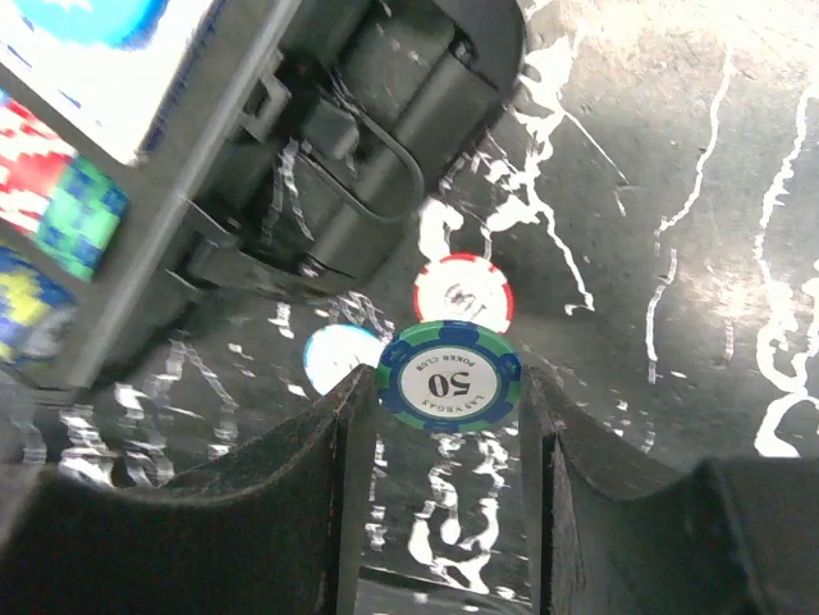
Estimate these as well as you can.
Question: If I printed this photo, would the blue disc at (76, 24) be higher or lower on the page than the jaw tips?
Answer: higher

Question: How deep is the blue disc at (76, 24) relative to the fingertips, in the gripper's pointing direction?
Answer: 6.7 centimetres

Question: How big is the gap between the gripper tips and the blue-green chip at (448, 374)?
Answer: 0.7 centimetres

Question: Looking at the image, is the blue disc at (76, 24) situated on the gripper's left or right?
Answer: left

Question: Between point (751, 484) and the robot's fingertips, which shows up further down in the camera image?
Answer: point (751, 484)

